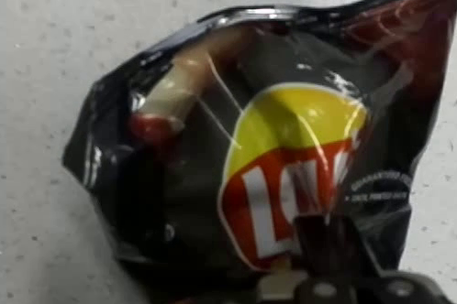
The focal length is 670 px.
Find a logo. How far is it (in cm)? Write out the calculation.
Position in the image: (301, 122)
Edges: (246, 262), (315, 85)
Size in pixels = √((315 - 246)² + (262 - 85)²) = 190 px
True size ≈ 4.7 cm
Distance = focal length × true size / size in pixels = 670 × 4.7 / 190 = 16.6 cm
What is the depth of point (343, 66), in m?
0.167
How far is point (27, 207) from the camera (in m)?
0.274
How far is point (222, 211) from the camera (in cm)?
16.9
